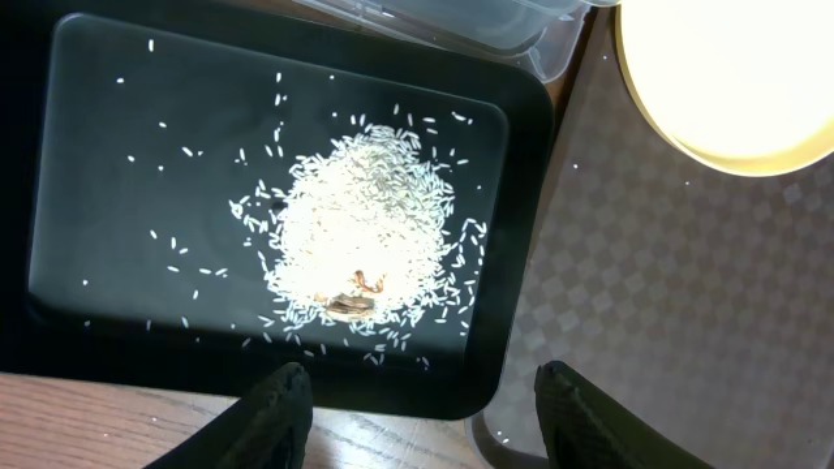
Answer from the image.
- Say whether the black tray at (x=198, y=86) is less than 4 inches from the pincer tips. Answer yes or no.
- No.
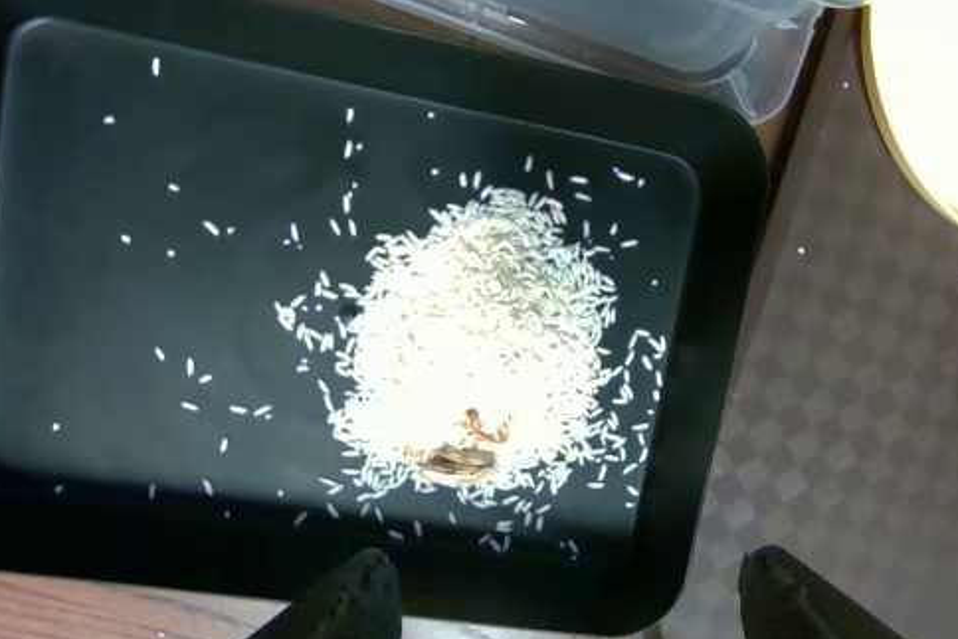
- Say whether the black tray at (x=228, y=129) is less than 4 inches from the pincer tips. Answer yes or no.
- No.
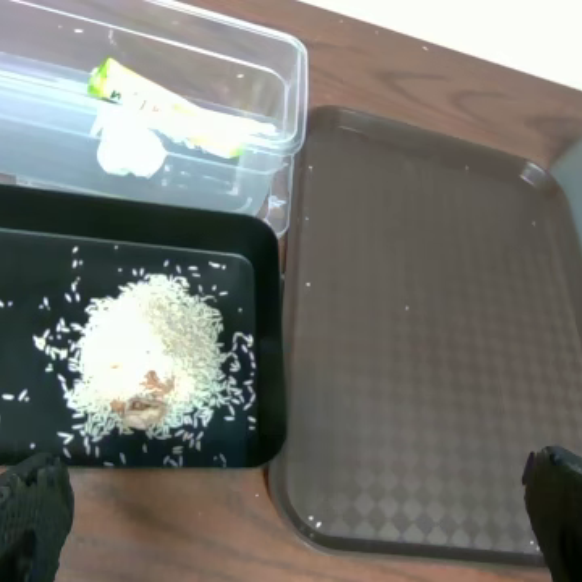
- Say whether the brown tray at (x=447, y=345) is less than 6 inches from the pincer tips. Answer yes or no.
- No.
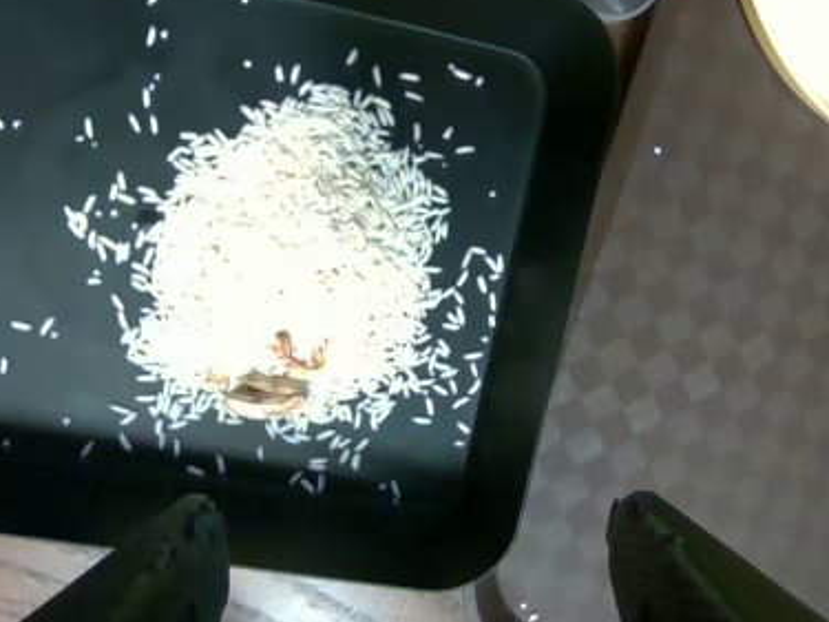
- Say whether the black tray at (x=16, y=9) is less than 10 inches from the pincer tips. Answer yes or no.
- Yes.
